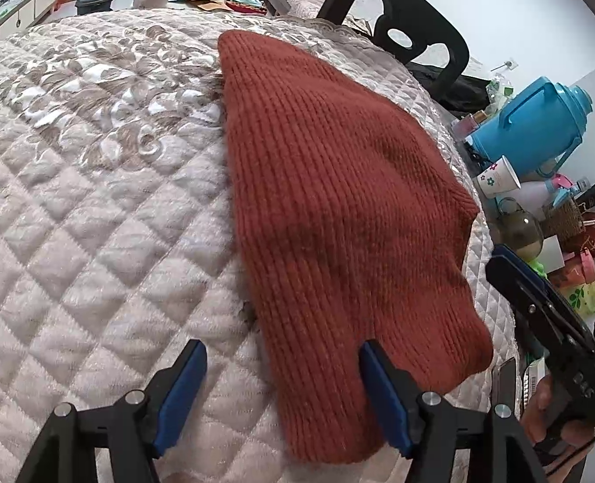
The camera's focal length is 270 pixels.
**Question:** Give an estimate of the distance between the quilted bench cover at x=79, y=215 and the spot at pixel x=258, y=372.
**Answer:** 12.5 cm

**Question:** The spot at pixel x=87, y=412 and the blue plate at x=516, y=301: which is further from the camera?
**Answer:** no blue plate in view

